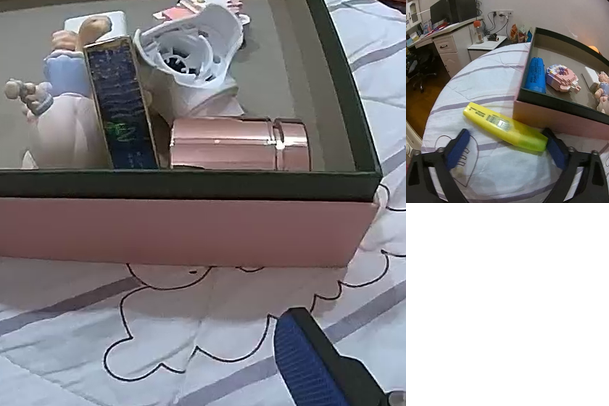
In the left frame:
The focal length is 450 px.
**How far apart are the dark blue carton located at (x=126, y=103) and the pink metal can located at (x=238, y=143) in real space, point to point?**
47 mm

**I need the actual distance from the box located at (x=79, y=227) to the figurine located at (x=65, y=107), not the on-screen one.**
53 mm

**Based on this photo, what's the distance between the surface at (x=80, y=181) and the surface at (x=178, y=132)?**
42 mm

